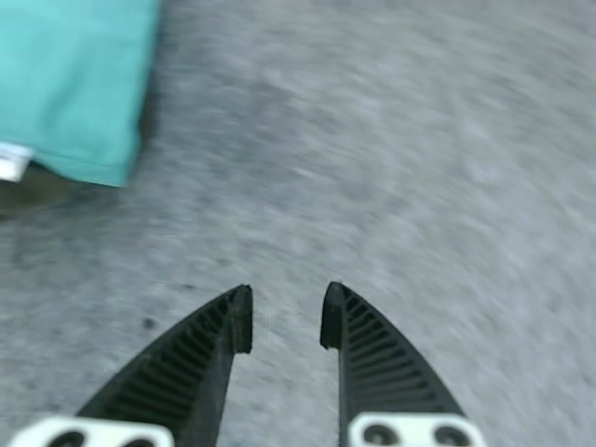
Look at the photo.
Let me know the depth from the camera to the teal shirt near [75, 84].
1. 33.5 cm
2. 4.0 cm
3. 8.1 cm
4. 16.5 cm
4. 16.5 cm
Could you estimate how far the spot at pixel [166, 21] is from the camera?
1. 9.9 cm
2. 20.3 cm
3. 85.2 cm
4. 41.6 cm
2. 20.3 cm
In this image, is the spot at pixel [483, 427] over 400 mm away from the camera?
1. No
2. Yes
1. No
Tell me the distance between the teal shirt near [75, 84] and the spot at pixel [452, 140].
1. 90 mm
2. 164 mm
2. 164 mm
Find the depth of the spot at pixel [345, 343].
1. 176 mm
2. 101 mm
2. 101 mm
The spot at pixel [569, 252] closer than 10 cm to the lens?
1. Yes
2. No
2. No
